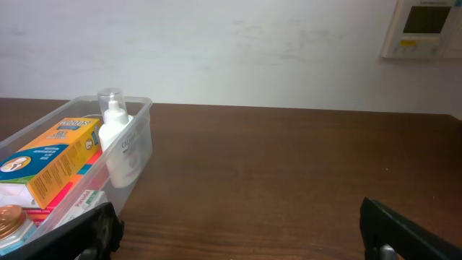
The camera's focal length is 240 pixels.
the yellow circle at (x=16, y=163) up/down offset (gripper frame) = 3.0 in down.
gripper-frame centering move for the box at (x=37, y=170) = 8.4 in left and 3.1 in down.
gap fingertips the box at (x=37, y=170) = 10.5 in.
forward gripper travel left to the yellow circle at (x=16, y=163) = 6.0 in.
